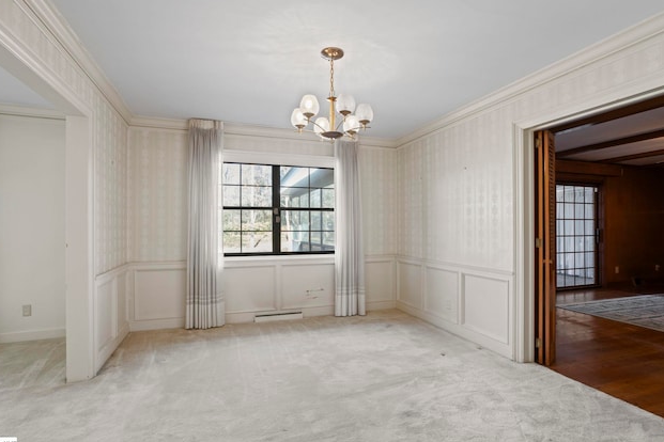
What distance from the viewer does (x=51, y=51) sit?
7.97 feet

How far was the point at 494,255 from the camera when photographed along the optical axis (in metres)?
3.80

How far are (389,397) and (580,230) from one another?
6765 mm

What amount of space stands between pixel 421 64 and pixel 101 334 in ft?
12.3

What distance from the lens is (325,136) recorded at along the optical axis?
2.93 m

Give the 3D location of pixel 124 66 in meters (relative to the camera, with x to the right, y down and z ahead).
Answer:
(-1.78, -1.32, 3.10)

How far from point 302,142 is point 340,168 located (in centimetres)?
67

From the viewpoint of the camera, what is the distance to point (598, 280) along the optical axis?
24.6 ft

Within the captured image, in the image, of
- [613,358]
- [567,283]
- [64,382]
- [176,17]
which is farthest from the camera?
[567,283]

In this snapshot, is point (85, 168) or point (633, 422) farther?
point (85, 168)

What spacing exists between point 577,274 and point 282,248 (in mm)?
6195

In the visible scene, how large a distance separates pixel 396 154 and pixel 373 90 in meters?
2.19

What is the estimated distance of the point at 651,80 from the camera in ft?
8.04

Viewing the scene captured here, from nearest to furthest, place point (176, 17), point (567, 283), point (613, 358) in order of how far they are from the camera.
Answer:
point (176, 17) → point (613, 358) → point (567, 283)

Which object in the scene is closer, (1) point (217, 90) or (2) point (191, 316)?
(1) point (217, 90)

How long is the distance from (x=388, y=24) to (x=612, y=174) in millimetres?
7502

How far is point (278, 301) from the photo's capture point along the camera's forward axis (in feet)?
16.7

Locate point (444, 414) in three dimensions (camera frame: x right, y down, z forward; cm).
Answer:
(77, 133, 251)

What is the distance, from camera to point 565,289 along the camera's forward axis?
23.4 feet

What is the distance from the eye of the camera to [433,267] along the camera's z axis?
4802 mm

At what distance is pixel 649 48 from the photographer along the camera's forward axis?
2468 mm

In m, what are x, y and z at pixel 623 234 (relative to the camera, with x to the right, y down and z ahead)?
(6.15, 0.28, 7.75)

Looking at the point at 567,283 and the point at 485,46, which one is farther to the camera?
the point at 567,283
